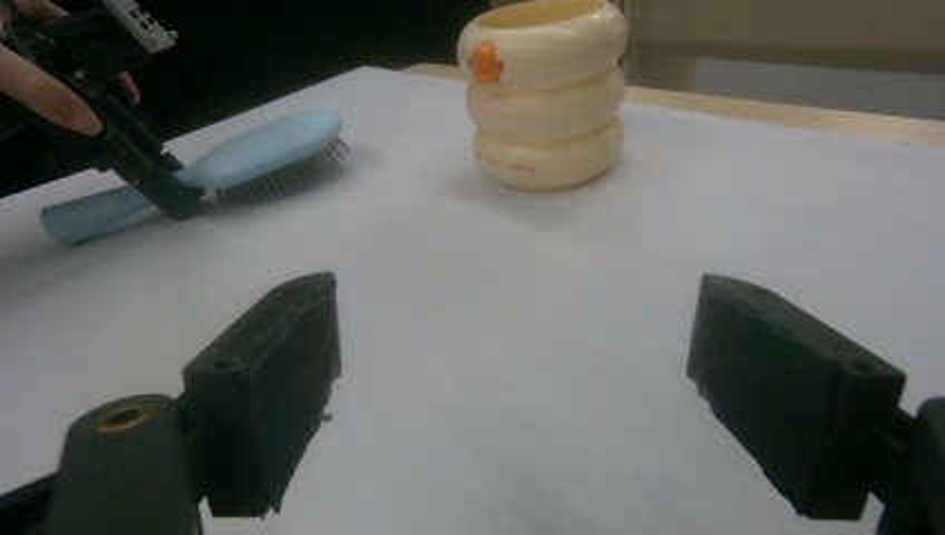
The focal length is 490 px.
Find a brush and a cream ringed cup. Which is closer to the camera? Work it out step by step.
Brush: pixel (261, 146), depth ~ 35.0 cm
Cream ringed cup: pixel (547, 94), depth ~ 28.2 cm
Compare the depths: 28.2 < 35.0
Closer: cream ringed cup
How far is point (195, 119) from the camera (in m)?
0.665
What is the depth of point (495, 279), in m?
0.255
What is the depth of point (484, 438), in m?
0.183
